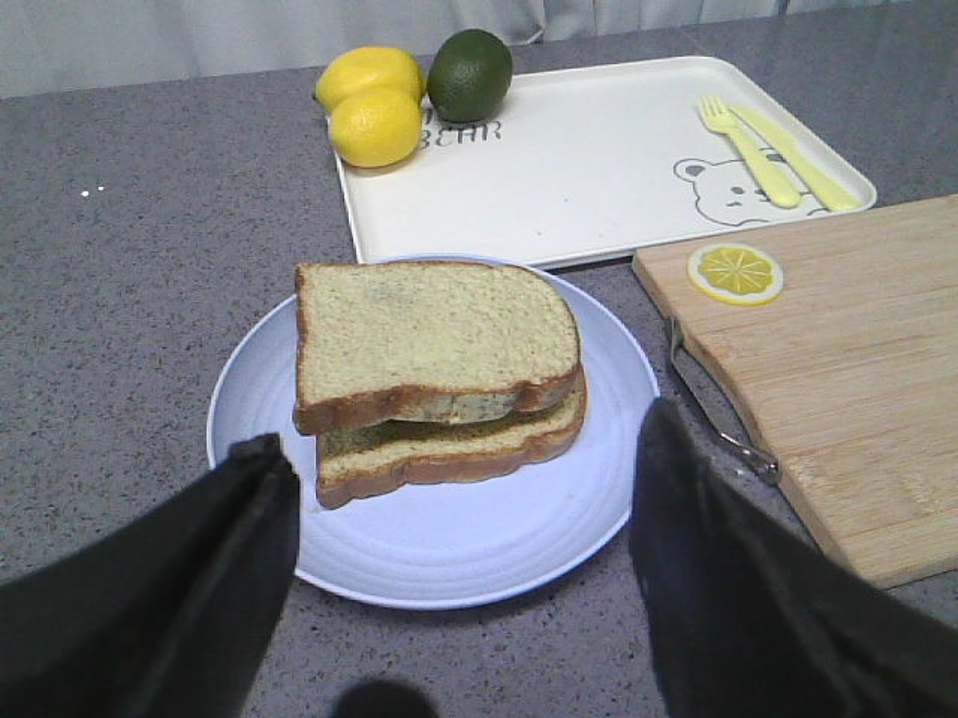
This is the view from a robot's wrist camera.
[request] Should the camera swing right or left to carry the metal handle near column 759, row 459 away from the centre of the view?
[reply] left
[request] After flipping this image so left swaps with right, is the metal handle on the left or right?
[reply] left
